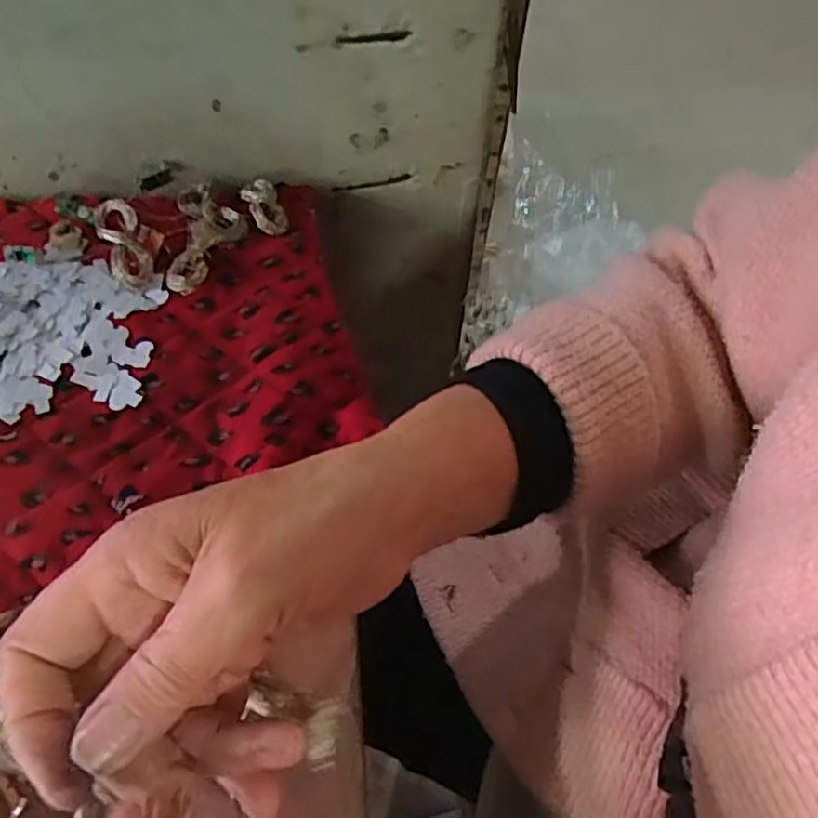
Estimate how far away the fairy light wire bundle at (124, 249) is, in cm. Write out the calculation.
Edge pixels: (107, 200), (140, 287)
Real span ≈ 5.4 cm
Apparent span = √((140 - 107)² + (287 - 200)²) = 93 px
Focal length ≈ 690 px
Distance from the camera = focal length × real span / apparent span = 690 × 5.4 / 93 = 40.1 cm
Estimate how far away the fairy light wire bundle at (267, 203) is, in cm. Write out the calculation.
Edge pixels: (252, 182), (282, 234)
Real span ≈ 3.7 cm
Apparent span = √((282 - 252)² + (234 - 182)²) = 60 px
Distance from the camera = focal length × real span / apparent span = 690 × 3.7 / 60 = 42.5 cm
